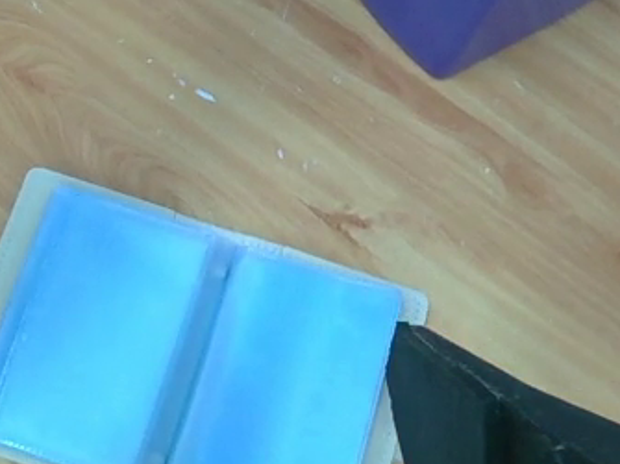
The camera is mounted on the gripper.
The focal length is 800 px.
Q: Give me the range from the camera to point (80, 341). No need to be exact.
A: Approx. 27 centimetres.
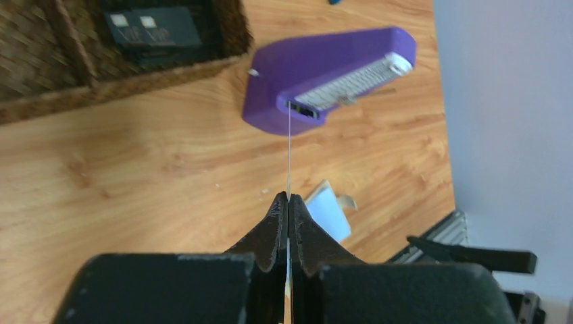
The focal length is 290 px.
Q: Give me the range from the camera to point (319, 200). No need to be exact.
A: Approx. 45 centimetres.
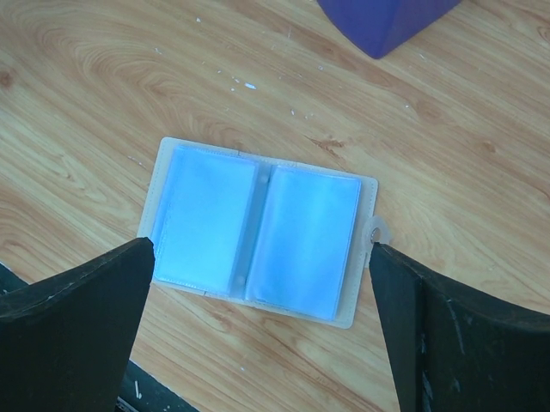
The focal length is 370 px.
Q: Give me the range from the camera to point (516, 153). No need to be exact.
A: Approx. 26 centimetres.
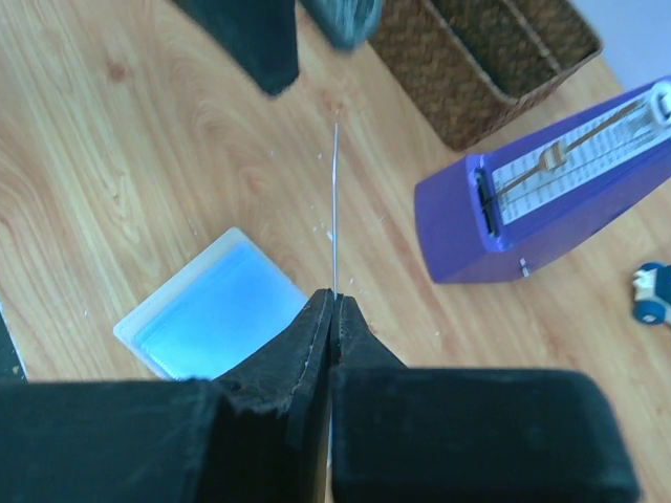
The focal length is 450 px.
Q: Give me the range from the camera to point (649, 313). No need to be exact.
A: Approx. 43 centimetres.
